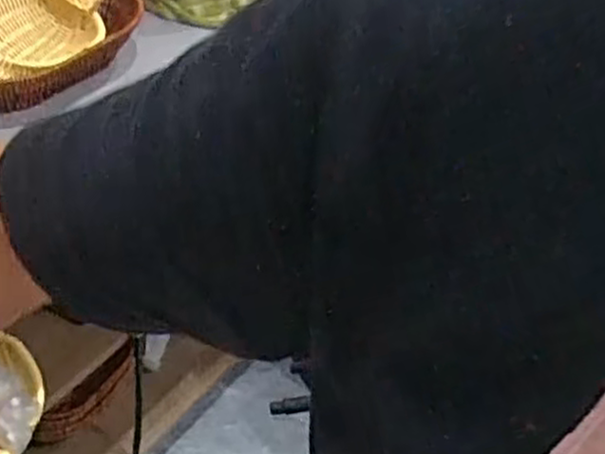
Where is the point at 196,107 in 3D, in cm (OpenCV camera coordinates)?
(-4.0, -4.5, 27.7)

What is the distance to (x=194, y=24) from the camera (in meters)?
0.848

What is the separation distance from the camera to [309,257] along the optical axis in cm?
31.2

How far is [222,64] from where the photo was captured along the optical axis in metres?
0.262

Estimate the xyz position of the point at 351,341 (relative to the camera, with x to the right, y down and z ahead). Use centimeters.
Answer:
(1.8, 4.6, 31.9)

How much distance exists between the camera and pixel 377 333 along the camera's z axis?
1.040 ft

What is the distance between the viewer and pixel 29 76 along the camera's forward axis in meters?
0.662

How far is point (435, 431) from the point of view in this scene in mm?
314

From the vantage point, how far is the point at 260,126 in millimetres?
283

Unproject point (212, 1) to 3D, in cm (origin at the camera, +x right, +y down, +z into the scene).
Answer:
(-10.4, -25.8, 83.9)

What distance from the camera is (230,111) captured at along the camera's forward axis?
27.8 centimetres

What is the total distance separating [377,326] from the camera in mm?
317
